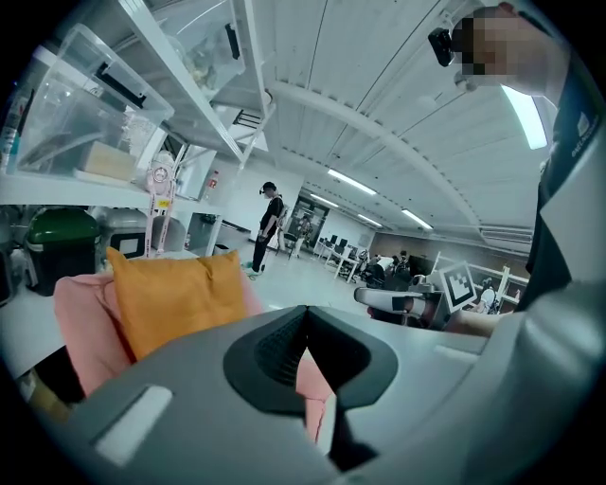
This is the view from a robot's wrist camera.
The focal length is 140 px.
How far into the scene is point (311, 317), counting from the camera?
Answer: Around 10 cm.
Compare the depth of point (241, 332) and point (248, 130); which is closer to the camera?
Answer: Point (241, 332).
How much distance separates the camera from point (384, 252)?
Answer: 510 cm, roughly.
